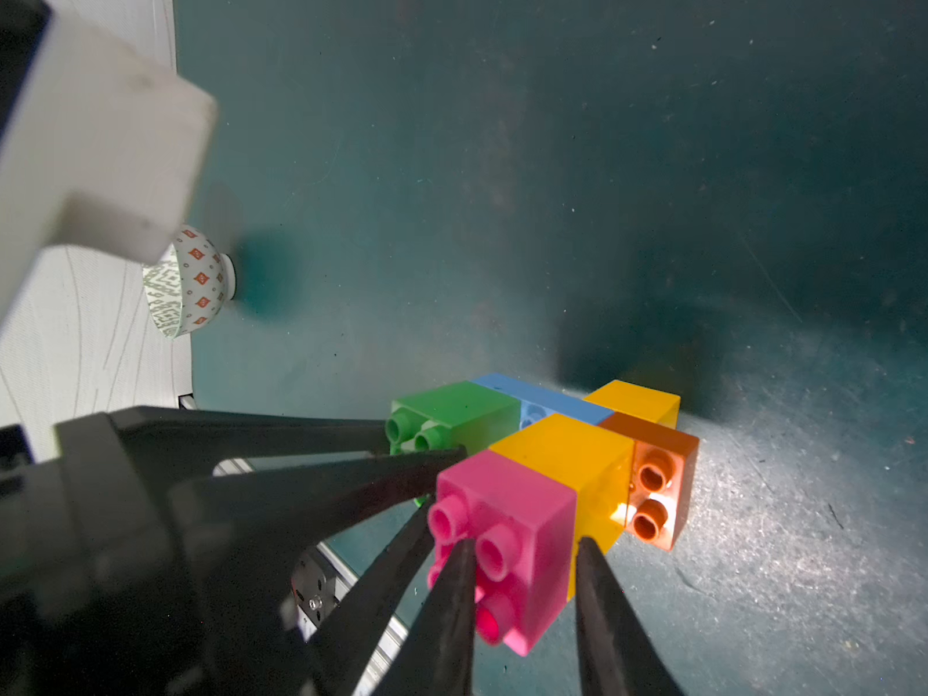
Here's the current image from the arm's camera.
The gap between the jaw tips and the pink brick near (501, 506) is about 0.017 meters.
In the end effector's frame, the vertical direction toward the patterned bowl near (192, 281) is down.
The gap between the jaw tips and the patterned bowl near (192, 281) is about 0.440 meters.
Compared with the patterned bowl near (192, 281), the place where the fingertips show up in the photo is lower.
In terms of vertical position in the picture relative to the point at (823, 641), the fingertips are further up.
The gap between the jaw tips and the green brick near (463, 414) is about 0.059 meters.
